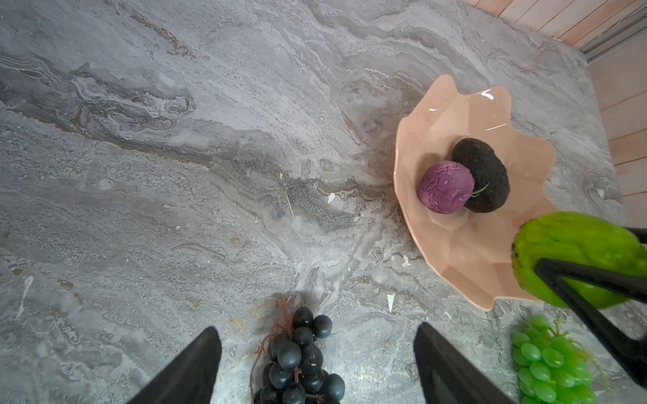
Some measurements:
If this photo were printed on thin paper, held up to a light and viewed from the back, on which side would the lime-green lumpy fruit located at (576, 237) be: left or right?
Left
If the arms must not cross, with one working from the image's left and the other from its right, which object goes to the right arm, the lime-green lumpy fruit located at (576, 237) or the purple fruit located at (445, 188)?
The lime-green lumpy fruit
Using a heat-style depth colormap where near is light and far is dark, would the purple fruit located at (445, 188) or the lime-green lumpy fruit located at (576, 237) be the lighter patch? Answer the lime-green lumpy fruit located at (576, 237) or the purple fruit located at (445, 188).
The lime-green lumpy fruit
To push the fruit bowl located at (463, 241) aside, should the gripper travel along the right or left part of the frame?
Right
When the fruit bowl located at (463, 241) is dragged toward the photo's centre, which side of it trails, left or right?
Right
